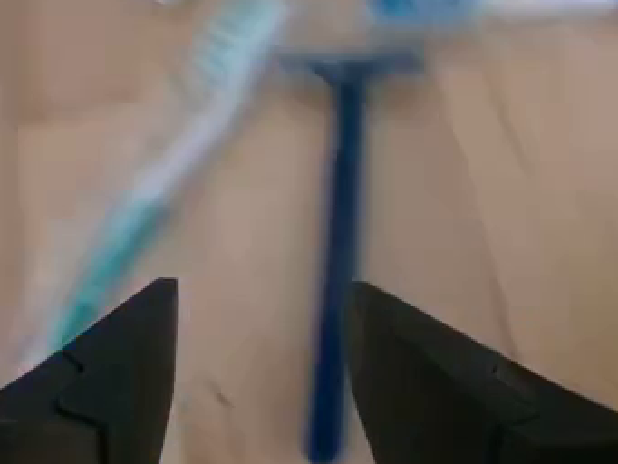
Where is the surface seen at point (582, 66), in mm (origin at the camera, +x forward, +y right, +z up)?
(176, 76, 47)

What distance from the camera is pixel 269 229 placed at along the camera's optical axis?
0.172 metres

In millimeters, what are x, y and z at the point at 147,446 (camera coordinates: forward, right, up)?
(81, -23, -30)

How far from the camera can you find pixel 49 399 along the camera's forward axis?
6.0 centimetres

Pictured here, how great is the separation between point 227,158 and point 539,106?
0.089 m

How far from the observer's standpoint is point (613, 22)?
17.8cm

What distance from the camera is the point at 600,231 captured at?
0.552 feet

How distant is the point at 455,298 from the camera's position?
16.7 centimetres

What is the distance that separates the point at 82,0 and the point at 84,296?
0.331 ft

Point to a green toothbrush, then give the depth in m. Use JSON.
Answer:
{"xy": [164, 169], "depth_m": 0.176}

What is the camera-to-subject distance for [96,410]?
59 millimetres

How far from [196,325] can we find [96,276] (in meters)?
0.033

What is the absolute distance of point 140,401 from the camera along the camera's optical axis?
7.6cm

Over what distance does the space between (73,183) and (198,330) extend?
0.201 feet

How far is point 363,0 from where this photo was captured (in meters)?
0.183

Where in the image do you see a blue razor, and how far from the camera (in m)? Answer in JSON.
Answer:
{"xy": [339, 241], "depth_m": 0.168}
